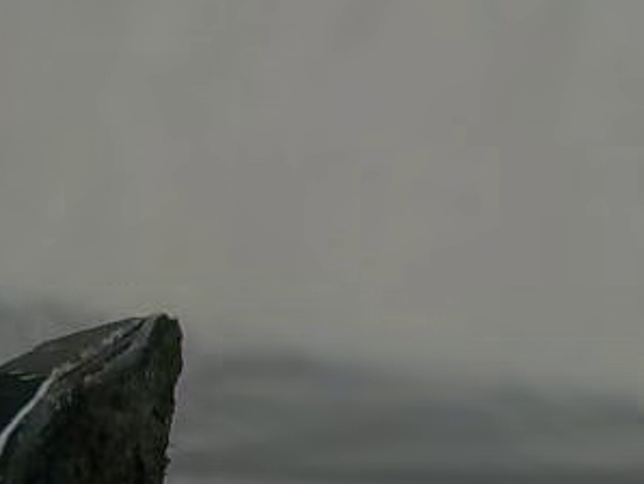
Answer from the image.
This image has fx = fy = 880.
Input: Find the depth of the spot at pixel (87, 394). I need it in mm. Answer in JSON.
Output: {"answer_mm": 80}
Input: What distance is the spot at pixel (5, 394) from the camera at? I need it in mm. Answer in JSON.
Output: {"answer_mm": 77}
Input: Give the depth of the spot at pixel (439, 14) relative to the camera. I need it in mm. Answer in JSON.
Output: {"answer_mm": 477}
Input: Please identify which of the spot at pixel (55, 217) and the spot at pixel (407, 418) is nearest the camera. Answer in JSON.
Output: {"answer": "spot at pixel (407, 418)"}
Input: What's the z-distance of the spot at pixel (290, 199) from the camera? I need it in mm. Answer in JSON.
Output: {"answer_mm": 432}
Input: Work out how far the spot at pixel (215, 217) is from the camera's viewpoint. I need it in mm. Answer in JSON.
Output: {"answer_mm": 435}
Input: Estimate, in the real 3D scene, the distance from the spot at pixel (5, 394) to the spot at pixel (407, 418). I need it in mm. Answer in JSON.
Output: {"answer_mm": 327}
